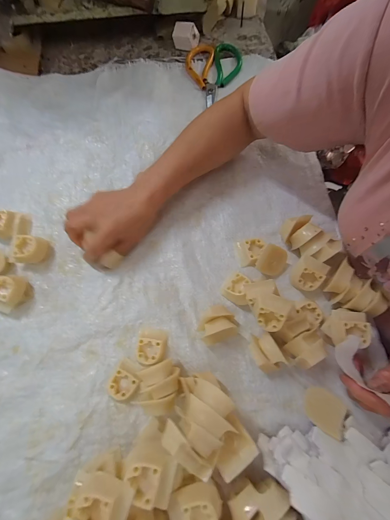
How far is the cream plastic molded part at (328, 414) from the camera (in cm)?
27.3
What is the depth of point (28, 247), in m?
0.315
